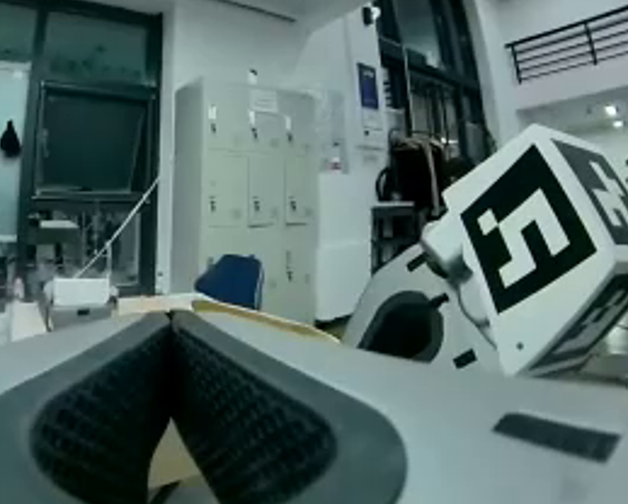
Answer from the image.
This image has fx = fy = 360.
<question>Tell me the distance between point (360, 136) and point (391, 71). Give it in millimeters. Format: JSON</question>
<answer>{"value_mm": 1778}</answer>
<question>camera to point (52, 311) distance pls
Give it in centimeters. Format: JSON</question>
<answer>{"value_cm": 93.8}</answer>
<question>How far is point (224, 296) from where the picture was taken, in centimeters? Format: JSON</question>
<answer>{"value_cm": 224.6}</answer>
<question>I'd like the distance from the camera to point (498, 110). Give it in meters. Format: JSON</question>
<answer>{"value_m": 7.308}</answer>
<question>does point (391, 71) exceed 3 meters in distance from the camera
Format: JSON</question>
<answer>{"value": true}</answer>
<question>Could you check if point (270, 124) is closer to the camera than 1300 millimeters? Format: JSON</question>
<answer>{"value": false}</answer>
